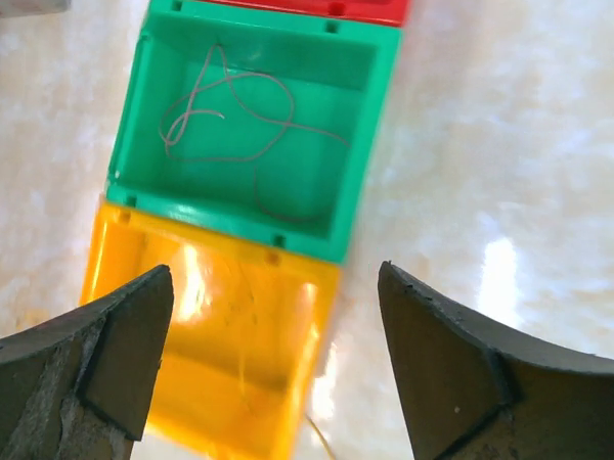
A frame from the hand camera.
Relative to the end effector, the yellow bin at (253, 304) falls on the left.
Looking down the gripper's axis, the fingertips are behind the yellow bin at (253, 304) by 5.8 centimeters.
